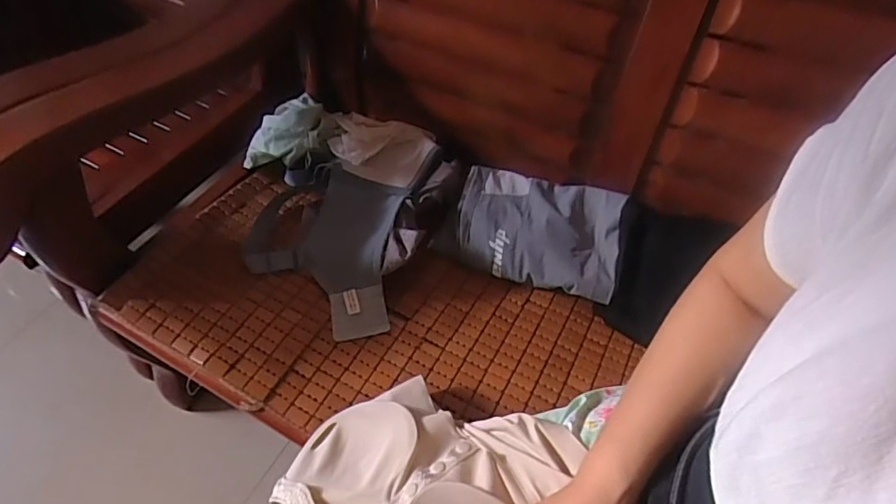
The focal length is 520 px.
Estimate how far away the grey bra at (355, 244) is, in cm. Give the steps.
Endpoints: (248, 268), (441, 150)
Actual size ≈ 31.7 cm
Apparent size = √((441 - 248)² + (268 - 150)²) = 226 px
Distance = focal length · actual size / apparent size = 520 · 31.7 / 226 = 72.9 cm
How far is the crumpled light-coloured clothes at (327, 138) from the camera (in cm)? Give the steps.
Endpoints: (257, 129), (432, 150)
Actual size ≈ 27.0 cm
Apparent size = √((432 - 257)² + (150 - 129)²) = 176 px
Distance = focal length · actual size / apparent size = 520 · 27.0 / 176 = 79.8 cm
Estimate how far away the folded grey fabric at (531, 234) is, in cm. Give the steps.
Endpoints: (457, 217), (620, 249)
Actual size ≈ 23.5 cm
Apparent size = √((620 - 457)² + (249 - 217)²) = 166 px
Distance = focal length · actual size / apparent size = 520 · 23.5 / 166 = 73.6 cm
